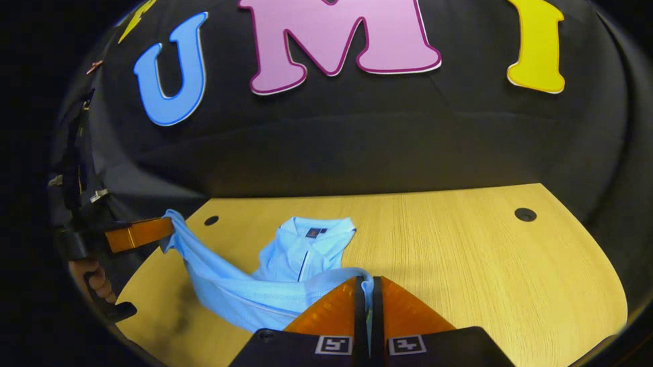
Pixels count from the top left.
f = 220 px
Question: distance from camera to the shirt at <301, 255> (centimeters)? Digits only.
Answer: 36.6

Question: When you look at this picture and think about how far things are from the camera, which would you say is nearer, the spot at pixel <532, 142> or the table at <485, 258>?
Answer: table at <485, 258>

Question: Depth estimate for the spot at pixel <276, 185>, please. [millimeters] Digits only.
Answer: 572

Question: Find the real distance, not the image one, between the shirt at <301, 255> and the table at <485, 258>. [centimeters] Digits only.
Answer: 31.9

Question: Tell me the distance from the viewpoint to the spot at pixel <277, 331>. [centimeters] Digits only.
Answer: 6.8

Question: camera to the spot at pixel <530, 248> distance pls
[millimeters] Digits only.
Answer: 227

